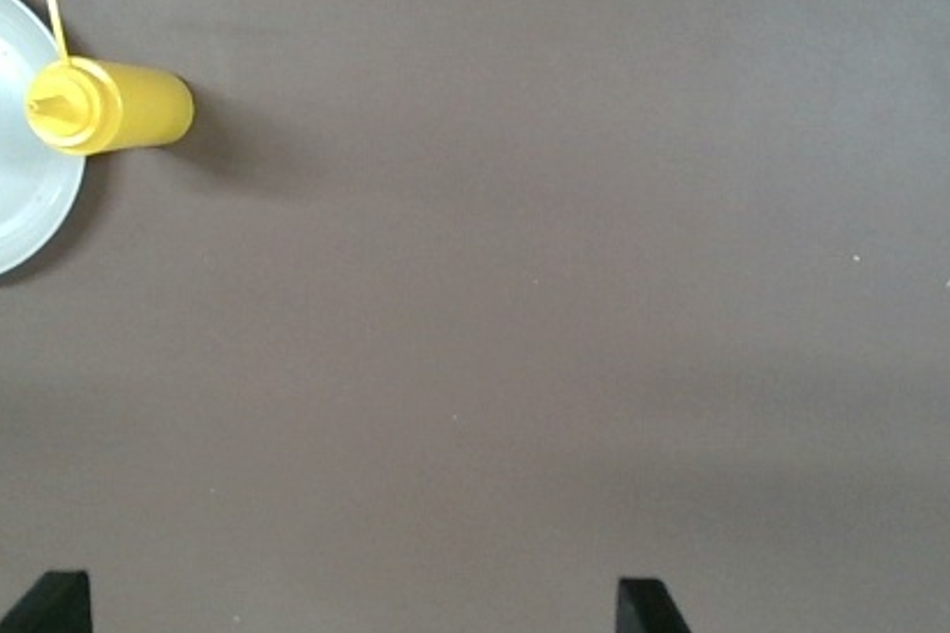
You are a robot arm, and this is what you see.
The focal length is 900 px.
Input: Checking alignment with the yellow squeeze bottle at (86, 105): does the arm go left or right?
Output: left
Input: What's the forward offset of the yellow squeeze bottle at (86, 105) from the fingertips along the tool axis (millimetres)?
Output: 273 mm
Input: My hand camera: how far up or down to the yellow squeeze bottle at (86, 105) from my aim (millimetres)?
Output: up: 107 mm
